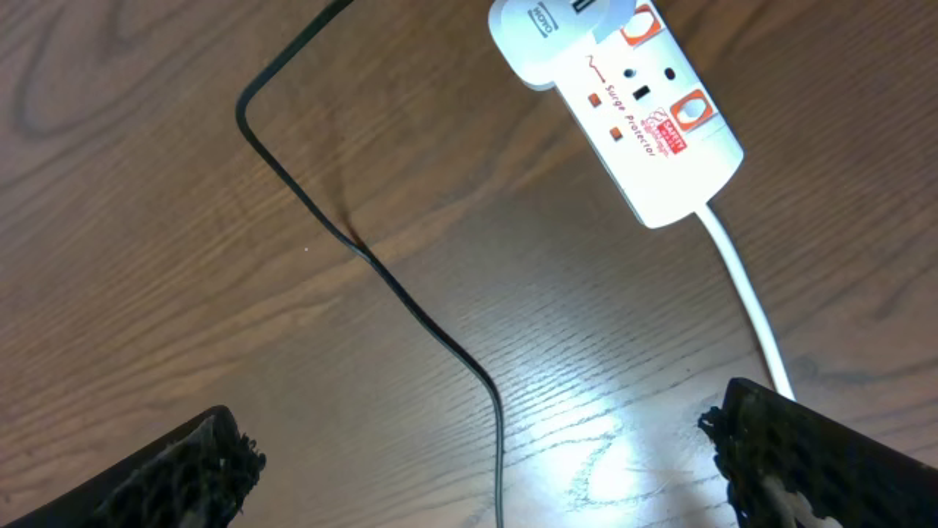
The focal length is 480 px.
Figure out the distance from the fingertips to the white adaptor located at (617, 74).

22.9 centimetres

